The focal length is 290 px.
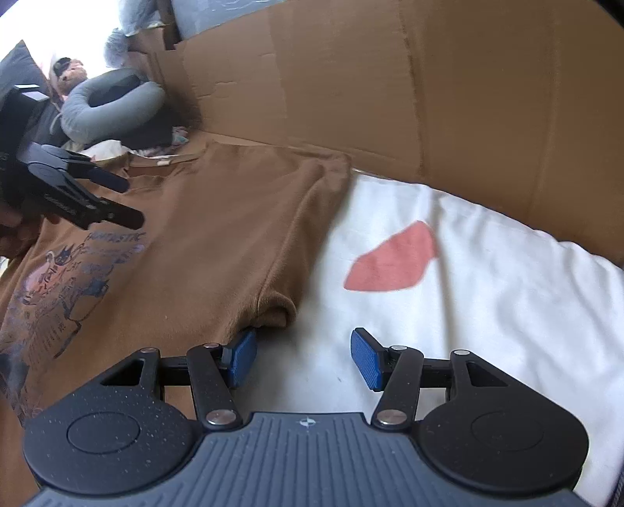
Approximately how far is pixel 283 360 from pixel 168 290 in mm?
110

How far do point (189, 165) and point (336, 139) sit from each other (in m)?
0.207

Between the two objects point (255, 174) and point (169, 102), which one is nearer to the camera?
point (255, 174)

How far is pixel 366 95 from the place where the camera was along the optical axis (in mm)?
266

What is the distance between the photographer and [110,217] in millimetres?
219

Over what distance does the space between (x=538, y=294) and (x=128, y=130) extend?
0.696m

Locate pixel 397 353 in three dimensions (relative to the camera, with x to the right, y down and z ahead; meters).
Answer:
(0.031, 0.031, 0.098)

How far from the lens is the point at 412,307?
0.570ft

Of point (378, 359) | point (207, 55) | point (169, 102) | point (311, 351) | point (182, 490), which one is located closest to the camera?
point (182, 490)

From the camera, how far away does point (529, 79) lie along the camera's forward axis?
133 mm

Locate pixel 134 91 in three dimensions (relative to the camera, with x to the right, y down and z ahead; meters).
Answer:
(-0.370, -0.366, 0.471)

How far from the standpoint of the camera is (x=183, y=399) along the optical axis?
13.8cm

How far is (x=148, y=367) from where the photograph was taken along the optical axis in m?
0.077

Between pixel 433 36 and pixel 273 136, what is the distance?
307 millimetres

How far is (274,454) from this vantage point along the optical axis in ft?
0.160

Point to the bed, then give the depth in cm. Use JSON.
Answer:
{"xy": [488, 281], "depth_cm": 17.2}

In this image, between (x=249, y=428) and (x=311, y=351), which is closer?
(x=249, y=428)

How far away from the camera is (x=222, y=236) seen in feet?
0.813
